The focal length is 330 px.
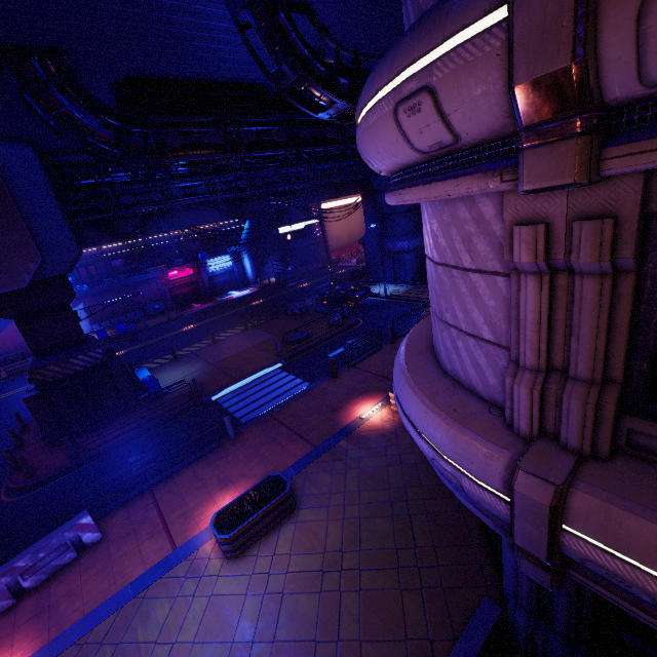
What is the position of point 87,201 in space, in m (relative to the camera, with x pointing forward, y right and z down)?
(15.45, -11.32, -5.96)

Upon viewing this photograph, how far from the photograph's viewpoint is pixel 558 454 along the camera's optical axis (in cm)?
378

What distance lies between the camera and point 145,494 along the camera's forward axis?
37.1ft

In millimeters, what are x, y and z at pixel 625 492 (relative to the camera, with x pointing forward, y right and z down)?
(3279, 2967, 1635)

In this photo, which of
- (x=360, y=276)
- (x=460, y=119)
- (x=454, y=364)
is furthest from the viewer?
(x=360, y=276)

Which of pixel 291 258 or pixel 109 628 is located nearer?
pixel 109 628

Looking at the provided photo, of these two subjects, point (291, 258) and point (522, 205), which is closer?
point (522, 205)

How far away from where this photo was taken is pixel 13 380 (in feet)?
87.5

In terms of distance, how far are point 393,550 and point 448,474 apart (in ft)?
14.7

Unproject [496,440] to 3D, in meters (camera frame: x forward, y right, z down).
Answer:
(4.23, 2.16, 1.45)

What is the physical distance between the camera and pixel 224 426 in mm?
14547

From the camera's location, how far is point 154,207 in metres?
17.0

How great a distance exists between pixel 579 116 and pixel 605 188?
90 cm

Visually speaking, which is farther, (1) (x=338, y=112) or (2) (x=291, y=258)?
(2) (x=291, y=258)

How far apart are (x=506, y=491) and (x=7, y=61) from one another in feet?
43.6

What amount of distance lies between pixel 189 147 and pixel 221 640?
12875mm

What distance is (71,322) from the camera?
16000 millimetres

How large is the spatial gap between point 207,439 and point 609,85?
13.6 meters

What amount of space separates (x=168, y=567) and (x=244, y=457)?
3947 millimetres

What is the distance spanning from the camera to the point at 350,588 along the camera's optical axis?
7285mm

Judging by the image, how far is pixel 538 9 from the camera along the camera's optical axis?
2.11 meters

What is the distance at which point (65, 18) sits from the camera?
7.07 metres

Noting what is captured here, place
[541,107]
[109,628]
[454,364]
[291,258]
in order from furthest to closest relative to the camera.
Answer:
[291,258] > [109,628] > [454,364] > [541,107]
